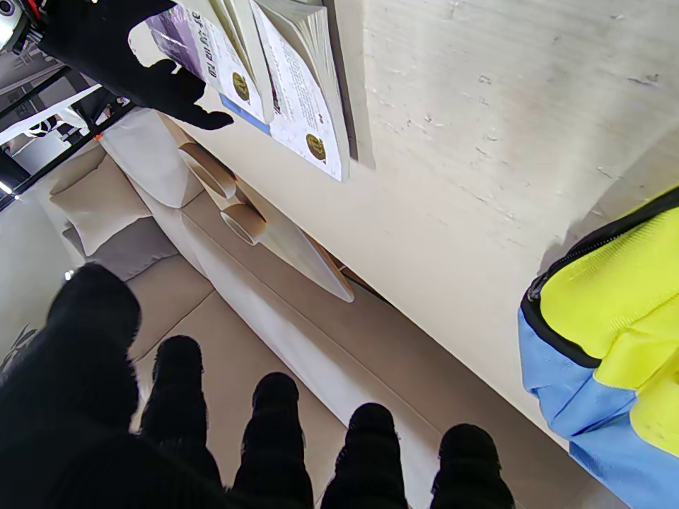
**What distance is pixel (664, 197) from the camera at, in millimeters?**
147 mm

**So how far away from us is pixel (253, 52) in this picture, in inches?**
11.7 in

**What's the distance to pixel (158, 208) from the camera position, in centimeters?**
84.1 cm

